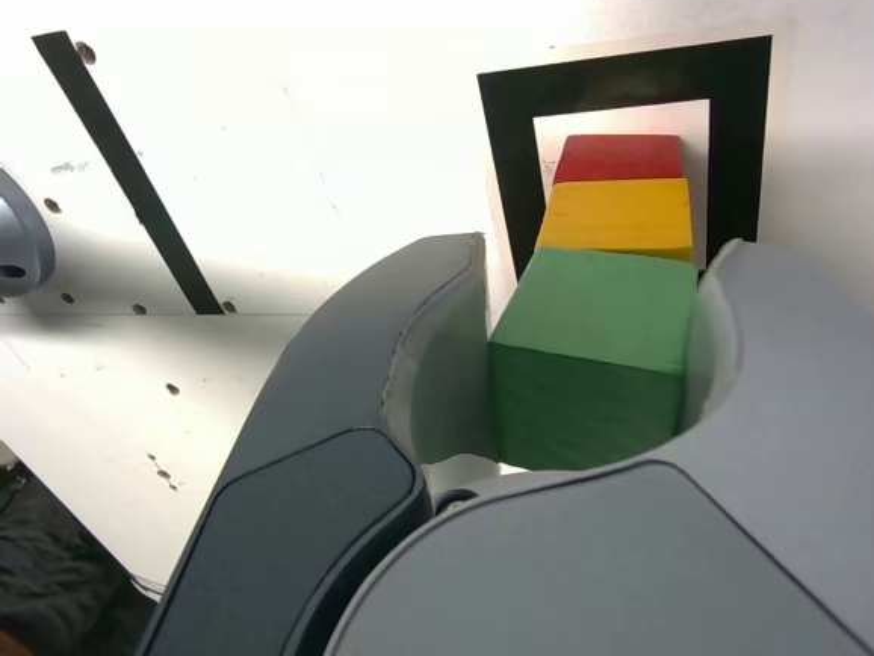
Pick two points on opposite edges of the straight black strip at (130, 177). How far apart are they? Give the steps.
Real size ~ 14.9 cm
Edges: (47, 34), (210, 314)
Size in the image = sqrt((210 - 47)**2 + (314 - 34)**2) = 324 px
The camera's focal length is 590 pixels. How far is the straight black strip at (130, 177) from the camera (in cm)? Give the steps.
Distance from the camera = focal length * real size / size in the image = 590 * 14.9 / 324 = 27.1 cm
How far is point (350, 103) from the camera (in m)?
0.23
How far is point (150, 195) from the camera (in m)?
0.29
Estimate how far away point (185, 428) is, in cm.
40.8
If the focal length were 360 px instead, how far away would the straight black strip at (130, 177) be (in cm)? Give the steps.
Distance from the camera = focal length * real size / size in the image = 360 * 14.9 / 324 = 16.6 cm
